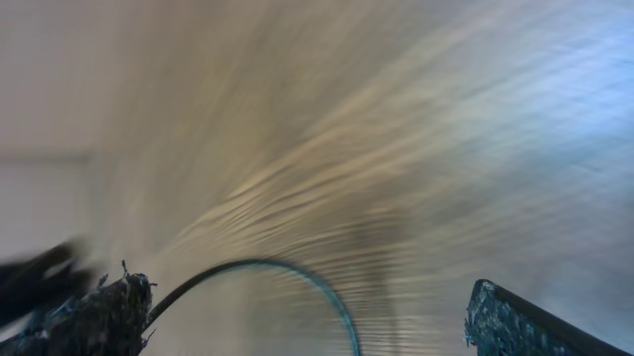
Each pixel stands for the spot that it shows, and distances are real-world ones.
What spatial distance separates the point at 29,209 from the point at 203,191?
781 millimetres

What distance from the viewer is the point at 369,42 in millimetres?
184

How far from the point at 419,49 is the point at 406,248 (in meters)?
0.107

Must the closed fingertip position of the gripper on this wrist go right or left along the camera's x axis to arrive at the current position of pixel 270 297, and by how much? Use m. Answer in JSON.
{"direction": "left", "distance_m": 0.039}

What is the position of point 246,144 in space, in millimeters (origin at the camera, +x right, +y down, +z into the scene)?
(-62, -29, 294)

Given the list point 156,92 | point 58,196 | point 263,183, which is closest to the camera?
point 263,183

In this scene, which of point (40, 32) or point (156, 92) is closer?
point (156, 92)

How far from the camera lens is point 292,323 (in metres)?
0.273

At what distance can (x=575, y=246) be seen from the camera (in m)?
0.126

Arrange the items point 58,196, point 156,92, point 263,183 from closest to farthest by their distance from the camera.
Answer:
point 263,183 → point 156,92 → point 58,196

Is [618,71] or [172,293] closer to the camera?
[618,71]

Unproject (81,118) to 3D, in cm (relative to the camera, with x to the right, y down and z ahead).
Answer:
(-54.8, -13.7, 75.1)

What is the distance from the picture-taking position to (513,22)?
13.2 cm

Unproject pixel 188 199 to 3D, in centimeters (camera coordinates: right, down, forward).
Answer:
(-16.0, 2.9, 40.8)

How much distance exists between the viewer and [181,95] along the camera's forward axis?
1.269ft

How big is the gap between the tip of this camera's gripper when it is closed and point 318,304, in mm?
163

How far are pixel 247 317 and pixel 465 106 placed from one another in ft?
0.951

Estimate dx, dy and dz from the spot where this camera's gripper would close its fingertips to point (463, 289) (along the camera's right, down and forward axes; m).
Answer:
(0.075, 0.022, 0.066)

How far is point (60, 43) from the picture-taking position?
54.1cm

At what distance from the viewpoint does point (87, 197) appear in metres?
0.929

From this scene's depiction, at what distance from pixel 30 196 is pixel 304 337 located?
95.3 cm

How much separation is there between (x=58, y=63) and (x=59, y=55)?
0.023 meters

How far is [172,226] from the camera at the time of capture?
1.522 ft

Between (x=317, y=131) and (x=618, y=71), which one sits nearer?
(x=618, y=71)

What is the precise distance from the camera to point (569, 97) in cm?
12.2

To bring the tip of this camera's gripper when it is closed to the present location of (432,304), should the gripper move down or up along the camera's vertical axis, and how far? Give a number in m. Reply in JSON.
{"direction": "down", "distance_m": 0.035}

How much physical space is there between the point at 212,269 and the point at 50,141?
0.713 metres
